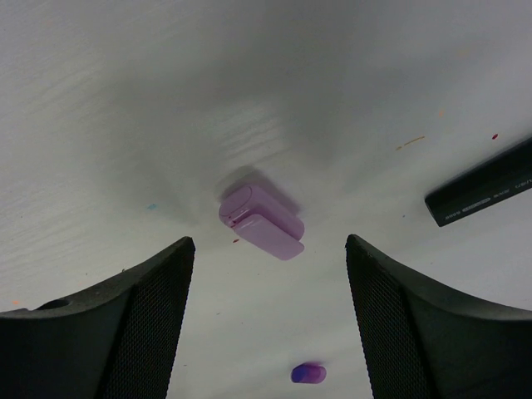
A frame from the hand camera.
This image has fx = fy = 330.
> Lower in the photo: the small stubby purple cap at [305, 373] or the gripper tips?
the small stubby purple cap at [305, 373]
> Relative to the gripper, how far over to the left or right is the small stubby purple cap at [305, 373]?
3.9 cm right
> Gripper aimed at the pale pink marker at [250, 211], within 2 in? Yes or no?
yes
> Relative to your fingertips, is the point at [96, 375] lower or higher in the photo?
lower
